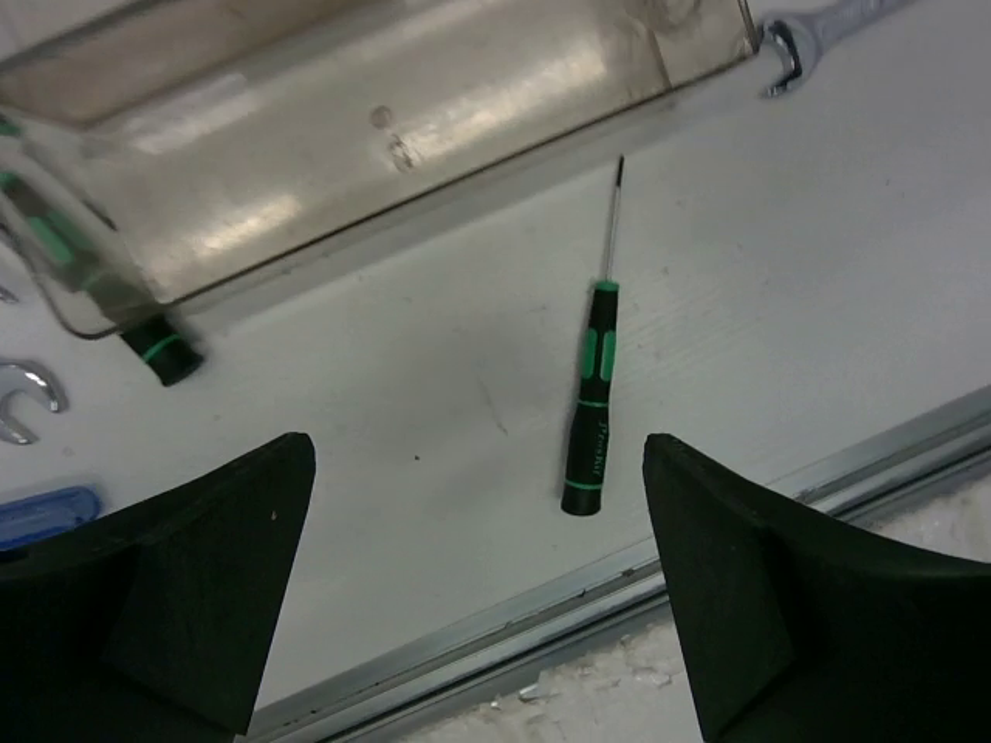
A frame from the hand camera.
**How far from the tips of my gripper is the screwdriver at (590, 424)? Roughly is fine.**
It's 4 inches.

**How far from the tips of my gripper is the silver wrench at (25, 378)? Roughly is fine.**
It's 8 inches.

